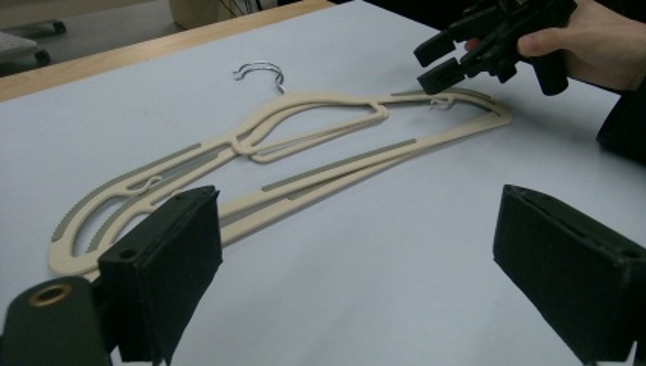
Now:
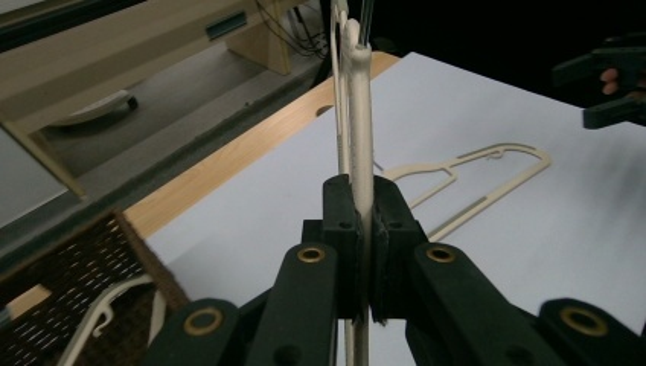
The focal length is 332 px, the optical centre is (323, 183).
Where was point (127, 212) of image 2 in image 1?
out of view
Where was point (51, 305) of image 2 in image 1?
out of view
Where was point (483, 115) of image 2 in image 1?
hidden
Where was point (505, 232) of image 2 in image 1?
[445, 184]
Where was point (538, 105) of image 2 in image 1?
hidden
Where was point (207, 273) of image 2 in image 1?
out of view
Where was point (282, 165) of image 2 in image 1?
[150, 79]
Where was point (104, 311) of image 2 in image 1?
out of view
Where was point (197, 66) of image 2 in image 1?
[134, 33]
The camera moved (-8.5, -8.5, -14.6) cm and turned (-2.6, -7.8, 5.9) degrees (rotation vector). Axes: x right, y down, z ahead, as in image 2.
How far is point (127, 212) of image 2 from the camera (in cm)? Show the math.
Same point in image 1: out of view, so can't triangulate
Depth ≈ 51.2 cm
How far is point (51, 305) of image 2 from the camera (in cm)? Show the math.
Same point in image 1: out of view, so can't triangulate
Depth ≈ 33.2 cm
